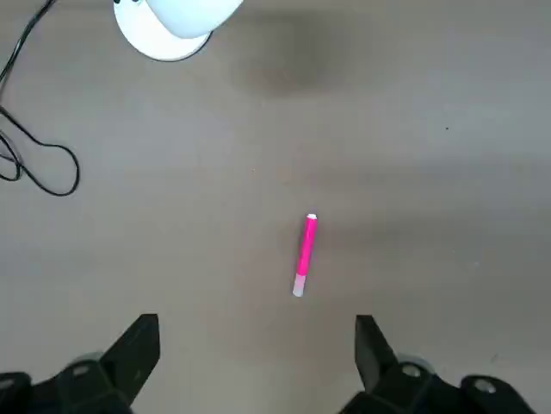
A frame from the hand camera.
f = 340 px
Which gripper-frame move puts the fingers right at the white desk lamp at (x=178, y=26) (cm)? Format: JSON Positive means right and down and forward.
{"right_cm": -6.3, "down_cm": -17.0, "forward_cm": 9.8}
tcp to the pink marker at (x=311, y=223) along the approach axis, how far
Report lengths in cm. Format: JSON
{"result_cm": 35.5}
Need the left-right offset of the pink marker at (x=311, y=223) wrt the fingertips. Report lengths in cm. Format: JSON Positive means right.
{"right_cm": 5.4}
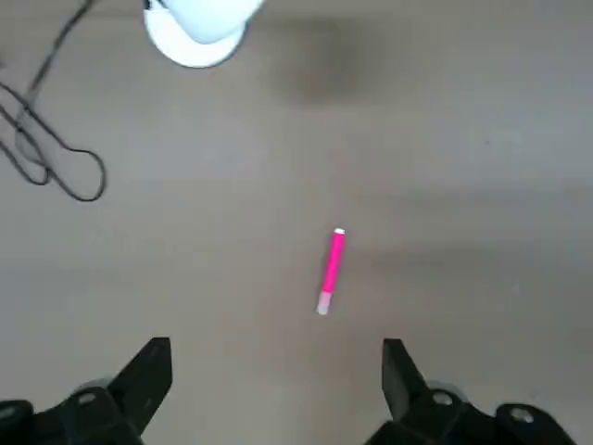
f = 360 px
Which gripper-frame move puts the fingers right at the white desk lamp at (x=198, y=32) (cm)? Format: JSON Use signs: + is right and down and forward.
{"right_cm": -6.5, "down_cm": -17.6, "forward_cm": 12.2}
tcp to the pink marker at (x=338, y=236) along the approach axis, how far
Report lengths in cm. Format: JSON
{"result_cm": 37.1}
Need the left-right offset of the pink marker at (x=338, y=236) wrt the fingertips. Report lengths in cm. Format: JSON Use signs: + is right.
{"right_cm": 6.1}
